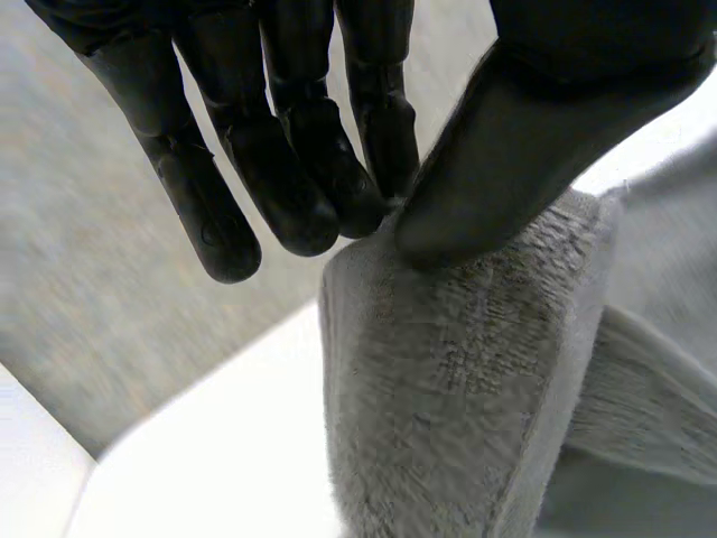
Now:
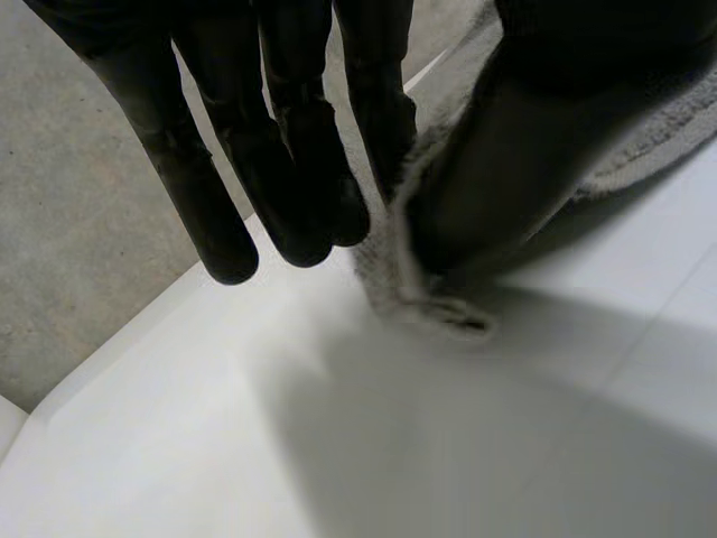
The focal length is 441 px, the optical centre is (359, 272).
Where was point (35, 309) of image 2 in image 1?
[114, 374]
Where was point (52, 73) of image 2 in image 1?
[161, 195]
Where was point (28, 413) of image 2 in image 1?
[94, 458]
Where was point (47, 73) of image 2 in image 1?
[157, 195]
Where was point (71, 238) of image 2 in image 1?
[151, 320]
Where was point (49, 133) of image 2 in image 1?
[150, 240]
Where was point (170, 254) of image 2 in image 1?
[225, 340]
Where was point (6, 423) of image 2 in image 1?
[80, 467]
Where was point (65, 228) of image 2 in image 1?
[148, 312]
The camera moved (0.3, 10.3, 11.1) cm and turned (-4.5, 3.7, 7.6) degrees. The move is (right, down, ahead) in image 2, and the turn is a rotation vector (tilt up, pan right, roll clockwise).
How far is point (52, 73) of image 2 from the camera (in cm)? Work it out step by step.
In image 1: (161, 195)
Lens distortion: small
With the camera's turn undone = (161, 195) rotated by (4.5, -3.7, -7.6) degrees = (111, 186)
Parallax in y = 186 - 73 = 113 px
Pixels from centre = 186 - 272 = -86 px
Depth = (focal length * move down - pixels from centre * move ahead) / parallax = (441 * 10.3 - (-86) * 11.1) / 113 = (4542.3 - (-954.6)) / 113 = 5496.9 / 113 = 48.6 cm
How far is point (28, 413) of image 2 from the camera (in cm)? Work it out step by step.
In image 1: (94, 458)
Lens distortion: small
With the camera's turn undone = (94, 458) rotated by (4.5, -3.7, -7.6) degrees = (89, 460)
Parallax in x = 89 - 28 = 61 px
Pixels from centre = 89 - 359 = -270 px
Depth = (focal length * move right - pixels from centre * move ahead) / parallax = (441 * 0.3 - (-270) * 11.1) / 61 = (132.3 - (-2997)) / 61 = 3129.3 / 61 = 51.3 cm
